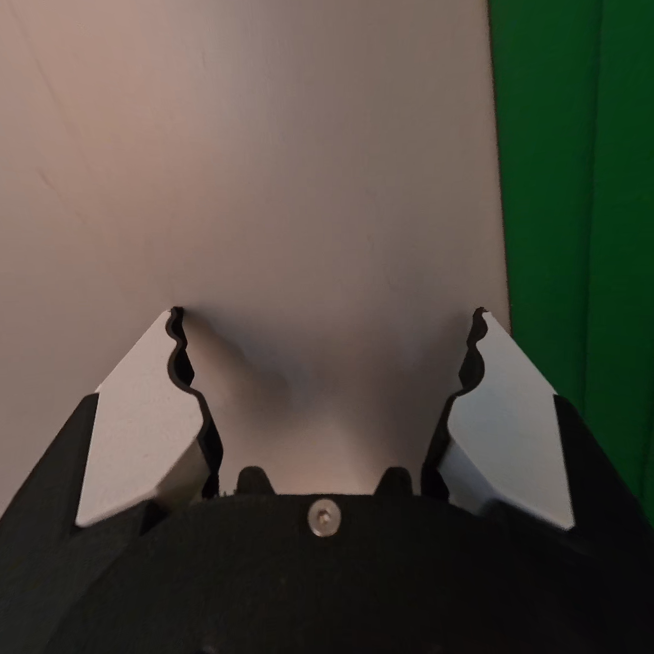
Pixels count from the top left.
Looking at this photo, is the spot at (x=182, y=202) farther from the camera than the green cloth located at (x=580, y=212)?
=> Yes
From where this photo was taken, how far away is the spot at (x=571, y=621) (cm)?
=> 3.9 centimeters
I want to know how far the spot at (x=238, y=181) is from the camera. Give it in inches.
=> 5.0 inches
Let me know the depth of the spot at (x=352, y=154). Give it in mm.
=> 127 millimeters
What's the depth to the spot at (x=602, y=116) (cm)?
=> 8.2 centimeters
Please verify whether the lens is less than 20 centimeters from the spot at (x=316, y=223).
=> Yes
